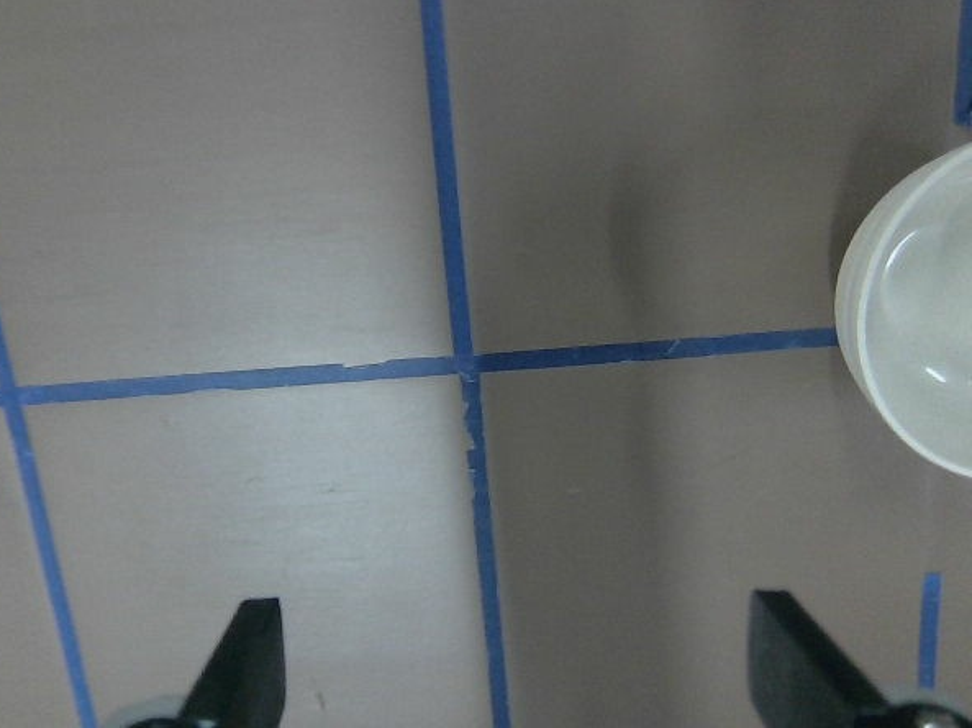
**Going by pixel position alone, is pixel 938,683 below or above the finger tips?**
below

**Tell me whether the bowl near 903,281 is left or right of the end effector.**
right

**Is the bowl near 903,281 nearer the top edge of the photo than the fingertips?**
yep

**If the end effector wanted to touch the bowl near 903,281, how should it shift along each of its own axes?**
20.6 centimeters right, then 6.1 centimeters up, then 21.9 centimeters forward

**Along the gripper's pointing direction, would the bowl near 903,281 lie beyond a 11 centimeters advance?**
yep

